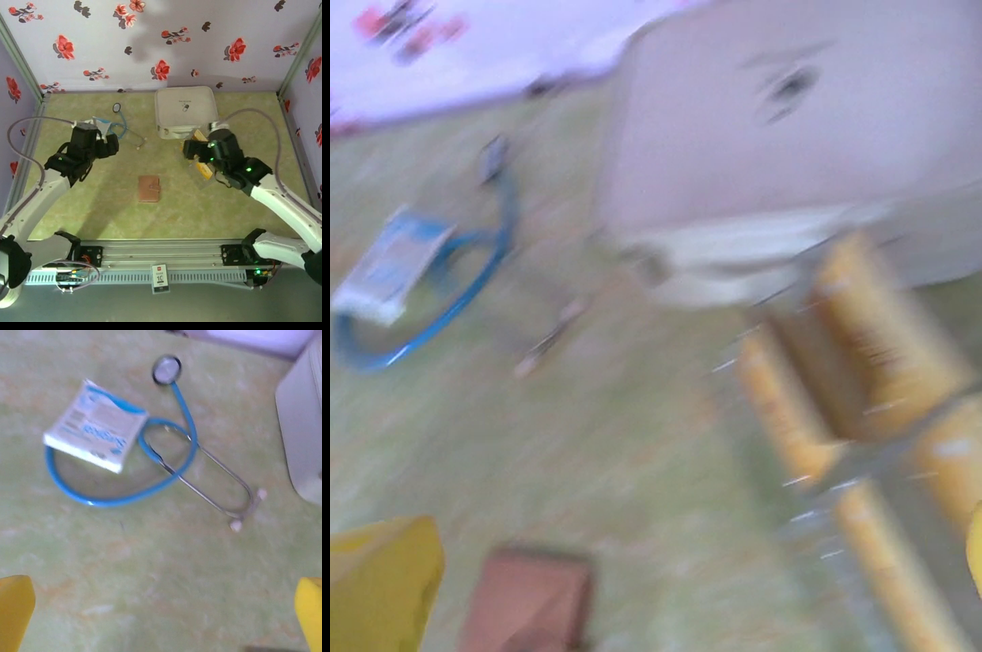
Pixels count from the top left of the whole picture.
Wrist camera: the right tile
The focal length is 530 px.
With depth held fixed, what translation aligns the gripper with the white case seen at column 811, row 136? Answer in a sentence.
Lining the jaws up with the white case seen at column 811, row 136 requires a translation of 6.7 centimeters right and 4.4 centimeters up.
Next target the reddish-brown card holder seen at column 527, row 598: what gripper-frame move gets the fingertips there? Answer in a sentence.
The three-part move needed to put the fingertips on the reddish-brown card holder seen at column 527, row 598 is 10.3 centimeters left, 21.4 centimeters down and 15.3 centimeters forward.
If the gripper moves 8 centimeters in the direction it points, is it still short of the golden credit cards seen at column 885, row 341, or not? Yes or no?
Yes.
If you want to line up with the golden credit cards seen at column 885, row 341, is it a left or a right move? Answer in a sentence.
The lateral correction needed for the golden credit cards seen at column 885, row 341 is to the right.
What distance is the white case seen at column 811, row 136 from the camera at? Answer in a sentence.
Measured from the camera, the white case seen at column 811, row 136 is 30.6 centimeters away.
